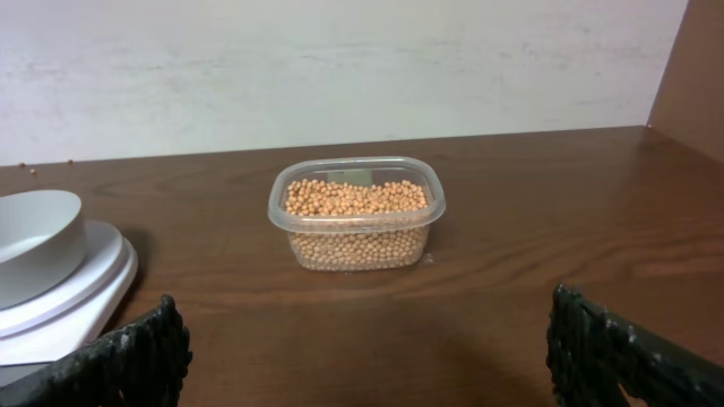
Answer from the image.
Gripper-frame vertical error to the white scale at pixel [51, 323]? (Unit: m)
Down 0.131 m

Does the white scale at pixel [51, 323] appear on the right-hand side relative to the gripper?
No

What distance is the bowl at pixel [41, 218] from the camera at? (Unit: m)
0.337 m

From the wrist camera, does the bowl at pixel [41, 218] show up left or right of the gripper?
Left

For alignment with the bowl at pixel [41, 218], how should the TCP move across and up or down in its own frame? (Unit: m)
Left 0.296 m; down 0.083 m

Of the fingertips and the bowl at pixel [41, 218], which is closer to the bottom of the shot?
The fingertips

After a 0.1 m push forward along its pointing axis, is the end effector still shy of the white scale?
Yes

